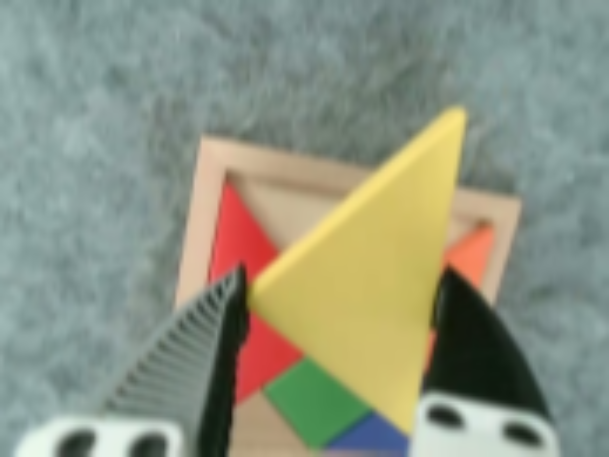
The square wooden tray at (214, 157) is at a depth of 14 cm.
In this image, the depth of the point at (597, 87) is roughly 17 cm.
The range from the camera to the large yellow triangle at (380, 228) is 10 cm.
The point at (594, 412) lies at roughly 20 cm from the camera.
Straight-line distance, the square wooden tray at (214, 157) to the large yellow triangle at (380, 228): 7 cm.
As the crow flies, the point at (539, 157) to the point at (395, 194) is 11 cm.
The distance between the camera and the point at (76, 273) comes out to 15 cm.
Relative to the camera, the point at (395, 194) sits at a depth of 10 cm.
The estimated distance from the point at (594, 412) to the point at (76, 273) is 23 cm.
